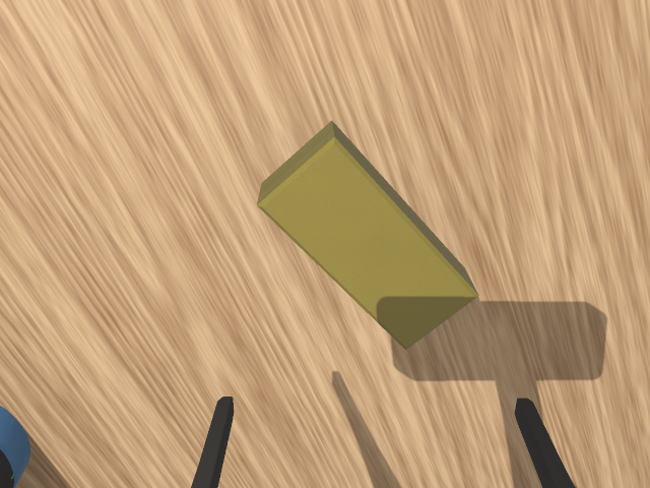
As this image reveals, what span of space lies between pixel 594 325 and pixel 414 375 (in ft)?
0.234

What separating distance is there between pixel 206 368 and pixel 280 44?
0.121 m

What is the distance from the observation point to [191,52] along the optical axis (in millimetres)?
181

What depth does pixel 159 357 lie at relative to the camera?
226 millimetres

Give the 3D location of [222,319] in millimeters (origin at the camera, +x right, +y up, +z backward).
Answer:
(-37, -28, -220)

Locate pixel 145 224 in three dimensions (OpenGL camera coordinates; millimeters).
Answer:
(-60, 7, -204)

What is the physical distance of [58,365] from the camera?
22.7 cm

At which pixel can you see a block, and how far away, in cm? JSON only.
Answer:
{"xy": [366, 237], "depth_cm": 18.3}

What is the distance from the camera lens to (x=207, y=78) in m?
0.184

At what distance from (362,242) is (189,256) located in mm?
64

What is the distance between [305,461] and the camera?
0.820ft

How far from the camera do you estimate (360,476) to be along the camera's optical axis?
25.5 centimetres

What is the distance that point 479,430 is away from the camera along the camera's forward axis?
9.69 inches

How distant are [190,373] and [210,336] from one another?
19mm

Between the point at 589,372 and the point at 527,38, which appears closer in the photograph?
the point at 527,38

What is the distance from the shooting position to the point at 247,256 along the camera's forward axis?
0.210 meters
